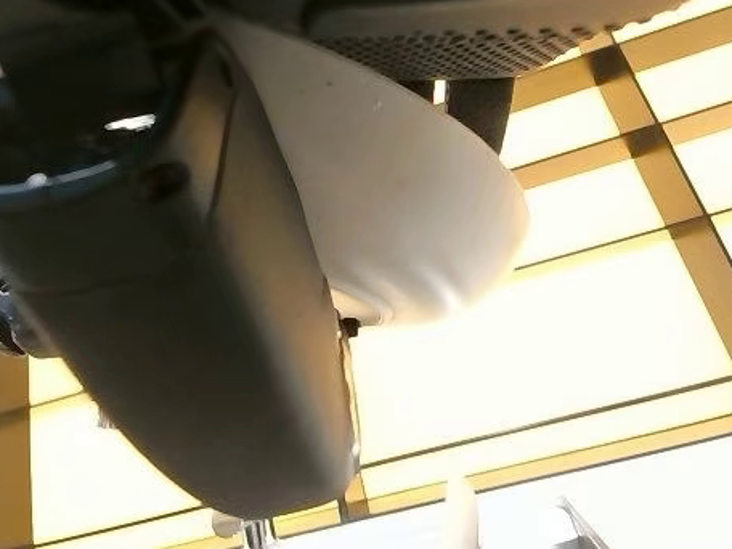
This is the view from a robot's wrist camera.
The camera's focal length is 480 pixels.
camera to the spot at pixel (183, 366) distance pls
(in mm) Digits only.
65
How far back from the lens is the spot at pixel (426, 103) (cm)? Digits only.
7.9
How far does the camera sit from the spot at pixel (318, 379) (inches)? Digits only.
3.2
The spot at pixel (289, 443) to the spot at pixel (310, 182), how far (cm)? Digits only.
4.4
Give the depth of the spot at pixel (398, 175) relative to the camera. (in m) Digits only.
0.084
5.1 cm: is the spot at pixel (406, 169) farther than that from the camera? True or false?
true
